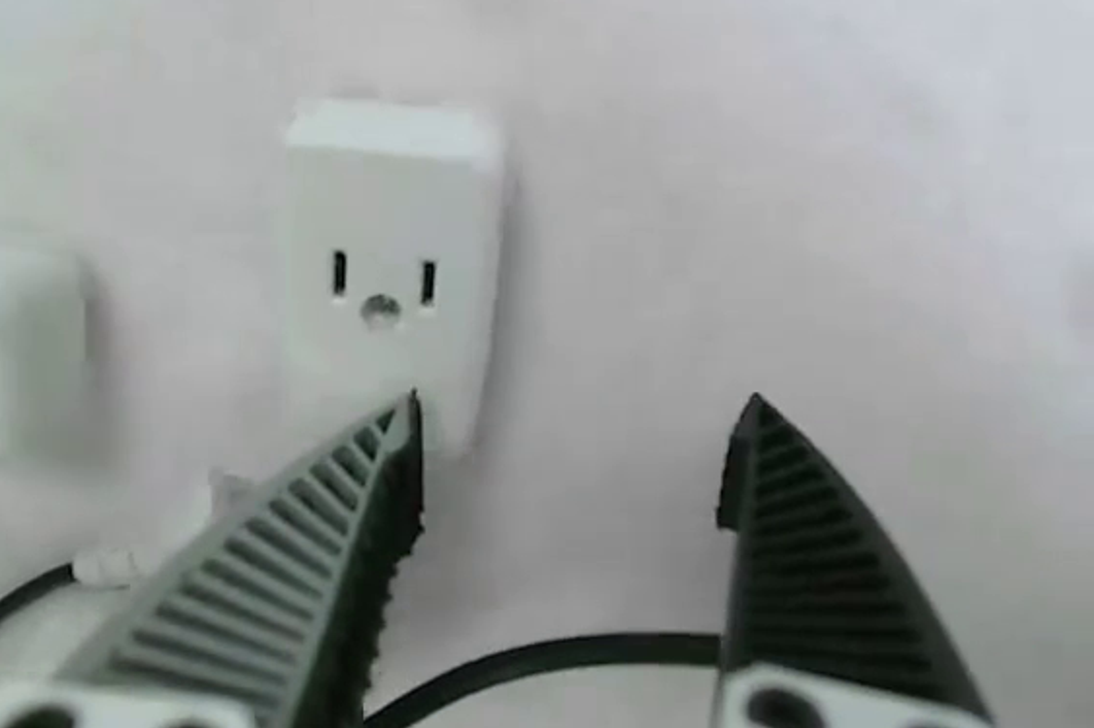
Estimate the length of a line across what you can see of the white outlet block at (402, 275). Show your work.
True span ≈ 3.1 cm
Opposite edges: (282, 263), (497, 285)
Apparent span = √((497 − 282)² + (285 − 263)²) = 216 px
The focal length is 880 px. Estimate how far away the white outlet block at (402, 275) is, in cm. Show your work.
Depth = focal length × true span ÷ apparent span = 880 × 3.1 ÷ 216 = 12.6 cm
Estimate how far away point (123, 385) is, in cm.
15.2
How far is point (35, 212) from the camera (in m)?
0.142
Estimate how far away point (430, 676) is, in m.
0.170
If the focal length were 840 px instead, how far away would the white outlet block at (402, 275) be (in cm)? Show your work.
Depth = focal length × true span ÷ apparent span = 840 × 3.1 ÷ 216 = 12.1 cm
